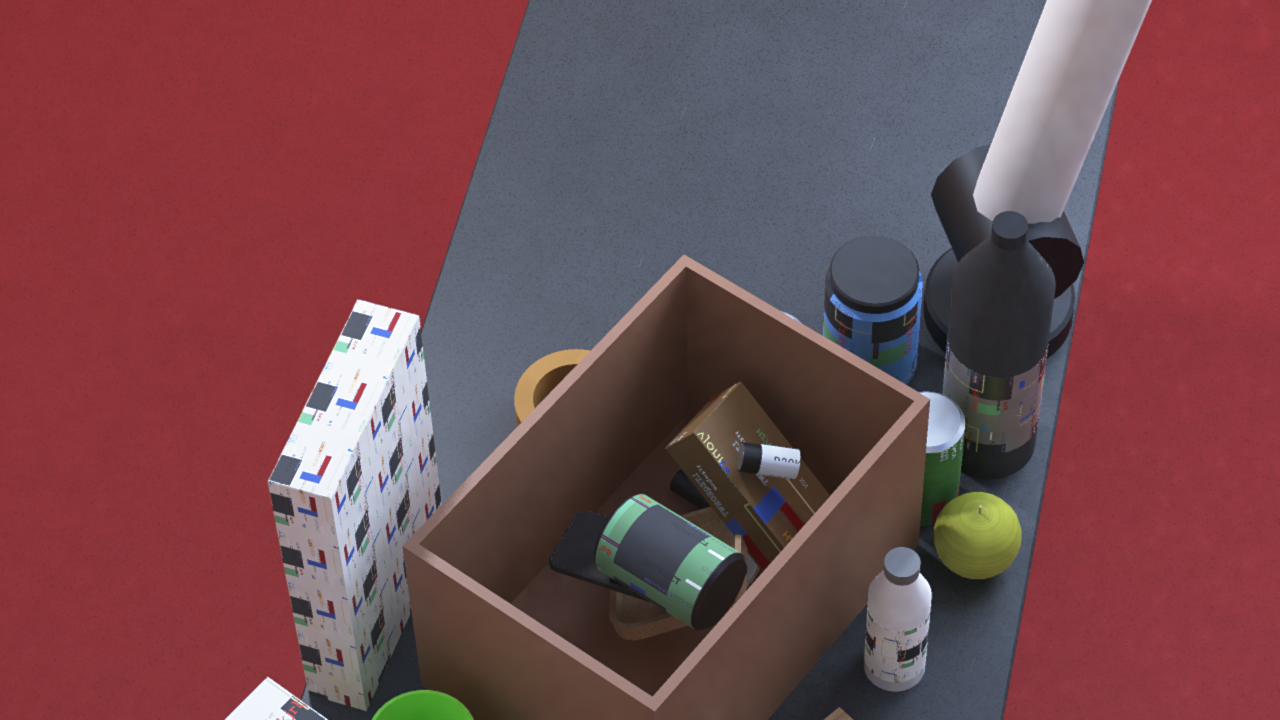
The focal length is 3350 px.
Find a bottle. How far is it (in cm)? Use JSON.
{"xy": [999, 347], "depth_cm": 286.9}
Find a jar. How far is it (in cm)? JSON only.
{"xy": [875, 304], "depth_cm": 297.3}
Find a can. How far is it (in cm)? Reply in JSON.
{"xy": [669, 561], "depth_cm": 275.6}
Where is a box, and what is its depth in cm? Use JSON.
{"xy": [356, 501], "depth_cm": 270.4}
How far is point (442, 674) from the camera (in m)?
2.86
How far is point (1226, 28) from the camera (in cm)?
455.9
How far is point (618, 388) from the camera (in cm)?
291.3
